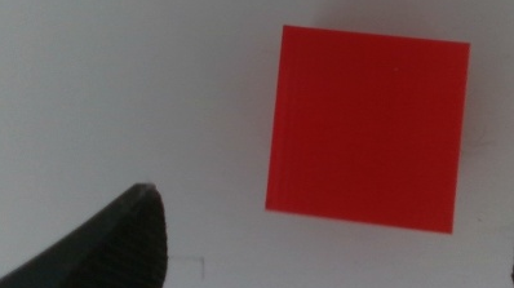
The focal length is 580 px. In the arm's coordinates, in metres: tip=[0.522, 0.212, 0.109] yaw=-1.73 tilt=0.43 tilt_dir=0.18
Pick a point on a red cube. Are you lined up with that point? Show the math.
Red cube: pixel (367, 128)
Going straight down, the gripper lands at: (355, 198)
Offset right in the image ~ 0.003 m
Offset up in the image ~ 0.019 m
Image right, in the arm's axes = (cos(yaw), sin(yaw)) = (cos(-1.73), sin(-1.73)) = (-0.159, -0.987)
Image up, in the arm's axes = (-sin(yaw), cos(yaw)) = (0.987, -0.159)
Move = offset right * image right + offset up * image up = 0.003 * (-0.159, -0.987) + 0.019 * (0.987, -0.159) = (0.018, -0.006) m
Goal = tip + move = (0.522, 0.212) + (0.018, -0.006) = (0.540, 0.206) m
Length of the move = sqrt(0.018**2 + (-0.006)**2) = 0.019 m
Lined up (within 0.02 m)? 0.019 < 0.02, so yes
